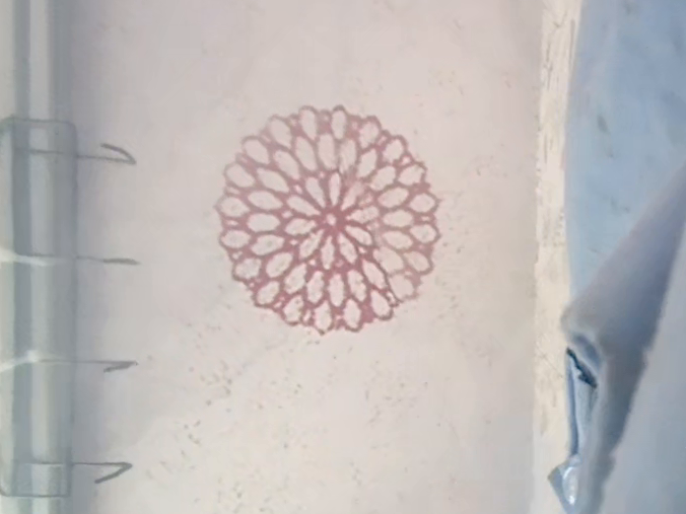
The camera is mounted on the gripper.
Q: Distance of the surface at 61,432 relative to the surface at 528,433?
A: 34.3 centimetres
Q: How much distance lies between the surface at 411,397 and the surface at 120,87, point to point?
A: 30.6 centimetres
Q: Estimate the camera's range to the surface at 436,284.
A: 58.1 centimetres
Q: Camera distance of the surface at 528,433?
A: 56.0 centimetres
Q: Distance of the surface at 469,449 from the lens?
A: 56.6 centimetres
